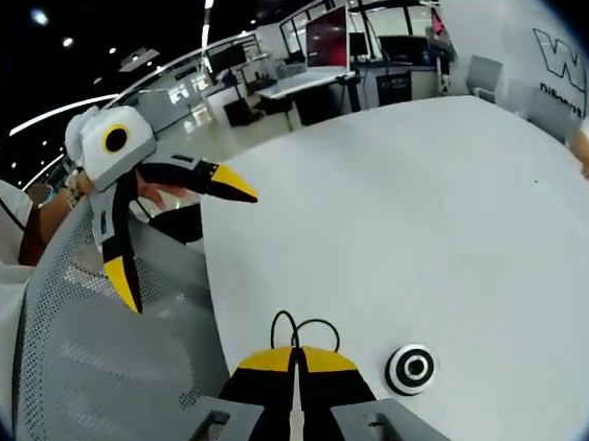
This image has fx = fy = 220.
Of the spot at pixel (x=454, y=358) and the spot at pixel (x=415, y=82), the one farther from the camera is the spot at pixel (x=415, y=82).
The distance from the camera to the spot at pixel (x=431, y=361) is 12 cm.
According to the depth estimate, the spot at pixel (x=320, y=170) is 37 cm from the camera.
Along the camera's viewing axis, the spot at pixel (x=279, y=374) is 7 cm out.
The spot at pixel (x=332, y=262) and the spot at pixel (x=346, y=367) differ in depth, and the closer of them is the spot at pixel (x=346, y=367).
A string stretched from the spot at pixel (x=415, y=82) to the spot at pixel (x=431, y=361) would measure 240 cm.
